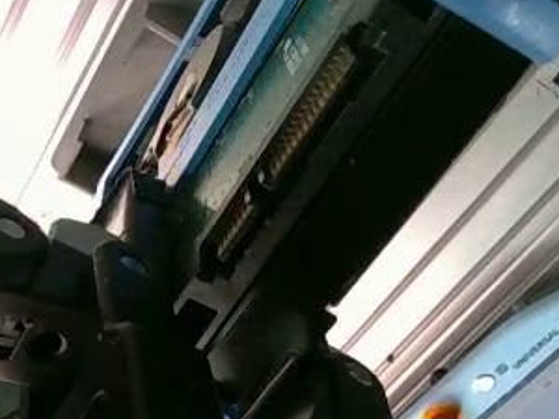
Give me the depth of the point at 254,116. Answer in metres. 0.144 metres, roughly.
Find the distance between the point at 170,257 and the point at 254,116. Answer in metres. My estimate is 0.031 metres.
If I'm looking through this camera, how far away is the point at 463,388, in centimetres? Roughly 62.3 centimetres from the viewpoint.
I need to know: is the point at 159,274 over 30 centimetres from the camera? no
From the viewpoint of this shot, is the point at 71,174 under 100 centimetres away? yes
